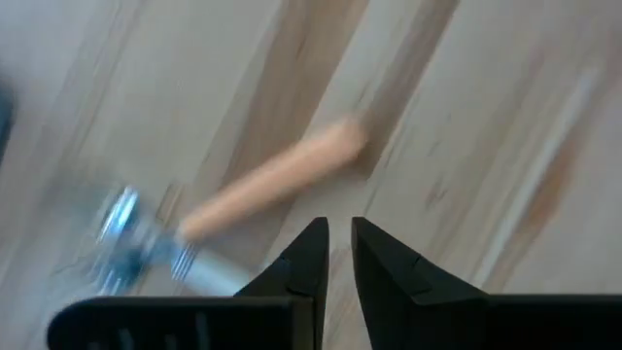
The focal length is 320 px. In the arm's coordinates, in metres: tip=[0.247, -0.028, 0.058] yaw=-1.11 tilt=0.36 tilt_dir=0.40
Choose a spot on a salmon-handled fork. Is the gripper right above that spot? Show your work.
Salmon-handled fork: pixel (267, 185)
Spot straight below the gripper: (328, 212)
Offset right in the picture: about -0.033 m
Offset up in the picture: about 0.016 m
Picture right, in the arm's axes = (cos(yaw), sin(yaw)) = (cos(-1.11), sin(-1.11)) = (0.445, -0.896)
Picture up, in the arm's axes = (-sin(yaw), cos(yaw)) = (0.896, 0.445)
Move = offset right * picture right + offset up * picture up = -0.033 * (0.445, -0.896) + 0.016 * (0.896, 0.445) = (0.000, 0.037) m
New position = tip + move = (0.247, -0.028) + (0.000, 0.037) = (0.247, 0.009) m
Length of the move = sqrt(0.000^2 + 0.037^2) = 0.037 m
Lined up (within 0.02 m)? 0.037 >= 0.02, so no
